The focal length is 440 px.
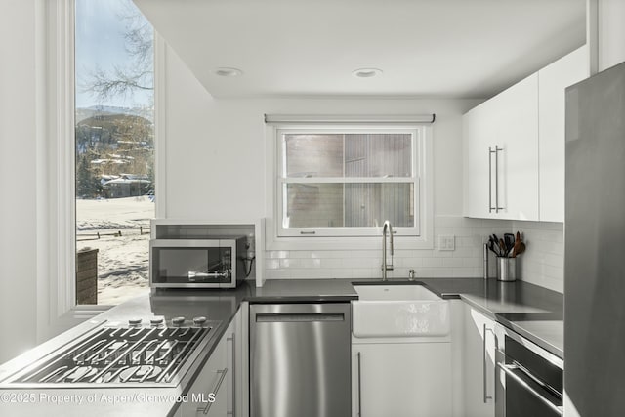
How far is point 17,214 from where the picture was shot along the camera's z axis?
284 centimetres

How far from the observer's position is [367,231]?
3.28 m

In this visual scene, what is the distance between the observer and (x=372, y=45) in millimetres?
2111

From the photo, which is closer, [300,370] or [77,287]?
[300,370]

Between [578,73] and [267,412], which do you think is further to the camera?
[267,412]

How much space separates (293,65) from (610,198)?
1.77 m

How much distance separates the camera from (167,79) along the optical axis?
3154 mm

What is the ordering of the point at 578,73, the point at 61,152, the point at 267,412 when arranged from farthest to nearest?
the point at 61,152 → the point at 267,412 → the point at 578,73

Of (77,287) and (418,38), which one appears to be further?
(77,287)

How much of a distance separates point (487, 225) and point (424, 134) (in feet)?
2.65

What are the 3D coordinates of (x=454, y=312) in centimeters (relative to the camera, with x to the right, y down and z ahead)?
(84, 61, 259)

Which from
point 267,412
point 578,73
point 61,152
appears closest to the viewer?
point 578,73

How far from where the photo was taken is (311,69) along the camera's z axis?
2.51 meters

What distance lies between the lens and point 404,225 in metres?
3.32

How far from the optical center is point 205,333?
1746 mm

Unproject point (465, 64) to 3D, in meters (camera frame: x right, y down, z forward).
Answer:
(0.84, -0.79, 2.42)

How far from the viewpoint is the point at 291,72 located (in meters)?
2.56

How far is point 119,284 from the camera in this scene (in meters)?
3.28

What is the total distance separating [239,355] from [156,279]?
2.50 feet

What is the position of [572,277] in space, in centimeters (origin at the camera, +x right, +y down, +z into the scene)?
(73, 19, 123)

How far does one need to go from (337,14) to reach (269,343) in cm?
176

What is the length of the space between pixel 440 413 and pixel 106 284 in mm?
2463

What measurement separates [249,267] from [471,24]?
207 centimetres
